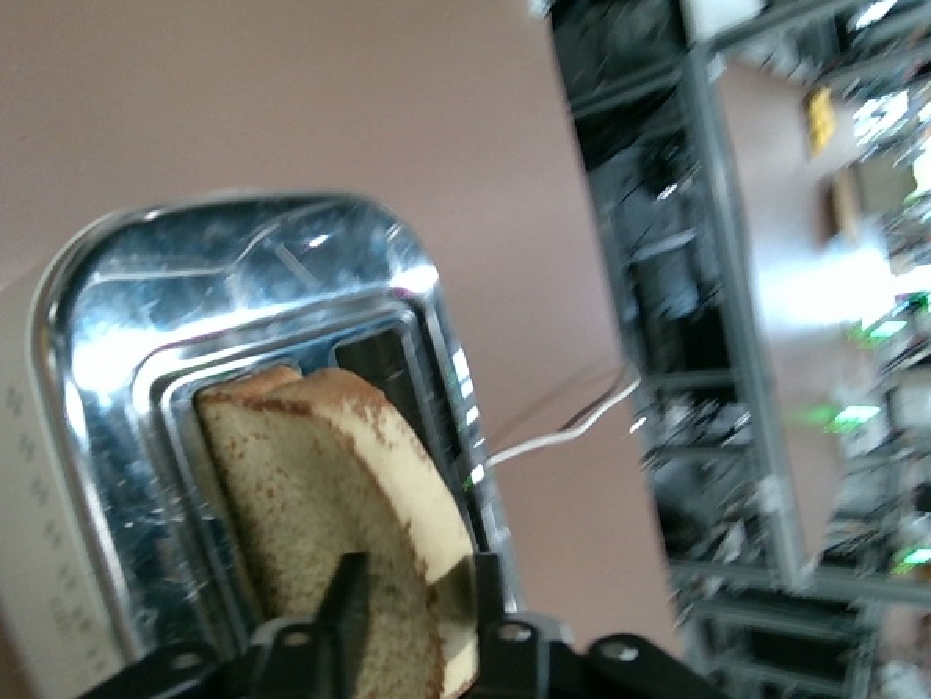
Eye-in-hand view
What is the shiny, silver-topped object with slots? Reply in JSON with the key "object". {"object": "toaster"}
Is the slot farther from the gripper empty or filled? The slot farther from the gripper looks empty.
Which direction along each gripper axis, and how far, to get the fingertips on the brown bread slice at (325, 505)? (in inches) Left by 1.0 inches; up by 0.9 inches; forward by 0.0 inches
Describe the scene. A black gripper is at a slice of bread over a shiny metal-topped toaster on a pinkish-beige table. A white cord runs from beside the toaster toward the table's edge. In the blurry background are metal frames, another tabletop and some bright green lights.
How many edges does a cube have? Twelve edges
